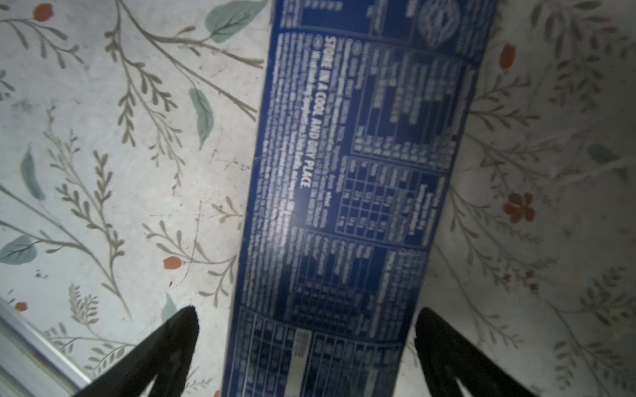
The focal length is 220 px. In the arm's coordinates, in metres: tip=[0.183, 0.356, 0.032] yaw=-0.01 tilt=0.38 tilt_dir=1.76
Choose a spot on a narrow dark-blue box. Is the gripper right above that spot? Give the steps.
Narrow dark-blue box: pixel (344, 189)
Spot straight below the gripper: (309, 322)
Gap right in the picture ~ 0.012 m
Gap up in the picture ~ 0.054 m
Picture right, in the arm's axes = (cos(yaw), sin(yaw)) = (cos(-0.01), sin(-0.01)) = (1.000, -0.010)
Picture up, in the arm's axes = (-sin(yaw), cos(yaw)) = (0.010, 1.000)
Move = gap right * picture right + gap up * picture up = 0.012 * (1.000, -0.010) + 0.054 * (0.010, 1.000) = (0.013, 0.054) m
Goal = tip + move = (0.183, 0.356) + (0.013, 0.054) = (0.196, 0.410) m
Distance to move = sqrt(0.013**2 + 0.054**2) = 0.056 m
Lined up (within 0.02 m)? 0.056 >= 0.02, so no
